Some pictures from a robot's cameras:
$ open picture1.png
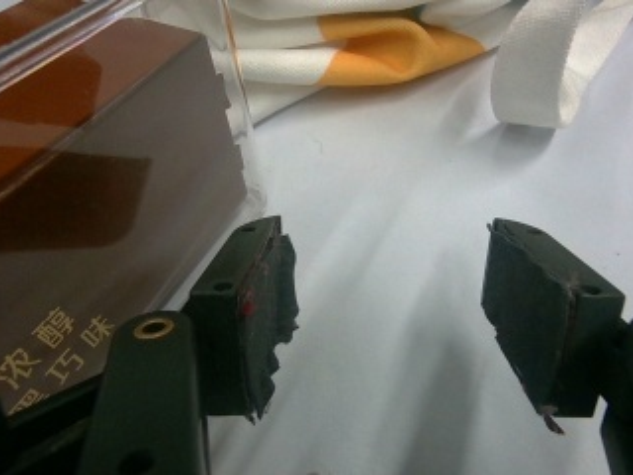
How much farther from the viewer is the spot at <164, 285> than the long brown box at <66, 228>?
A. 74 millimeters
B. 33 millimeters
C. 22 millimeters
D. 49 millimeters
B

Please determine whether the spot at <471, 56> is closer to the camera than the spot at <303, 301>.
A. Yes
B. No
B

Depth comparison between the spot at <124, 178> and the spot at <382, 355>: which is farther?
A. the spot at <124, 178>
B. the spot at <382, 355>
B

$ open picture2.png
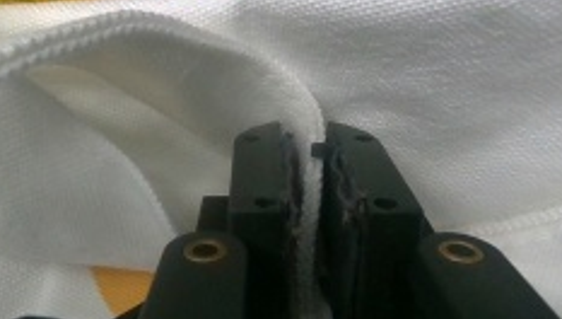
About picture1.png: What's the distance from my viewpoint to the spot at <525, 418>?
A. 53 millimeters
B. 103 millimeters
B

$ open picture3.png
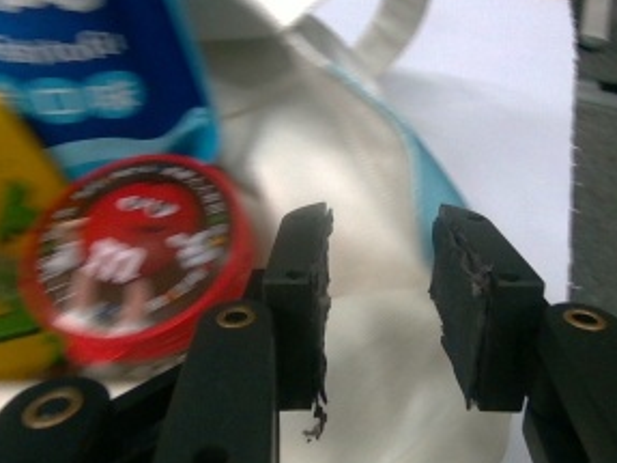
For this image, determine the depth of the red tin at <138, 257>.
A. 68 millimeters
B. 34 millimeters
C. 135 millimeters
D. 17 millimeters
C

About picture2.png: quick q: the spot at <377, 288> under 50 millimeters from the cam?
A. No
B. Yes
A

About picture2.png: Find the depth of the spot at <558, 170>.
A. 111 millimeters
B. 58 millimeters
A

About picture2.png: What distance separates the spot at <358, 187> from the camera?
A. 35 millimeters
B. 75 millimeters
B

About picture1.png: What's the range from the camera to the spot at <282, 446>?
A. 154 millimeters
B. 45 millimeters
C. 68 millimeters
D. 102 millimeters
D

